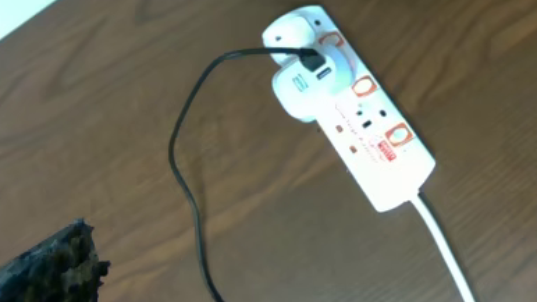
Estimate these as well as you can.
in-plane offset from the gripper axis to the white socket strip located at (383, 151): 6.3 cm to the right and 14.3 cm down
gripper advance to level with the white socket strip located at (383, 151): 26.1 cm
